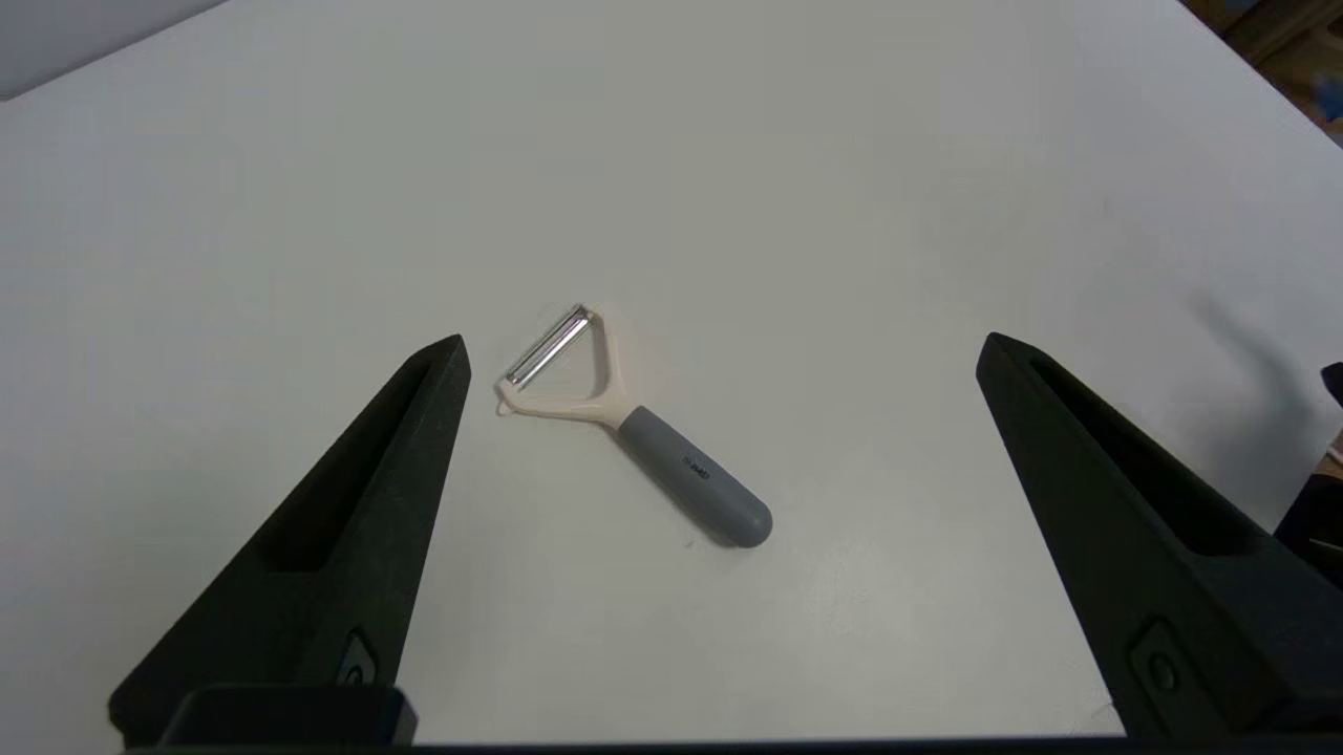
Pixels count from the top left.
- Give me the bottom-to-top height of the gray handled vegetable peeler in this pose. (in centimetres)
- 2.1 centimetres
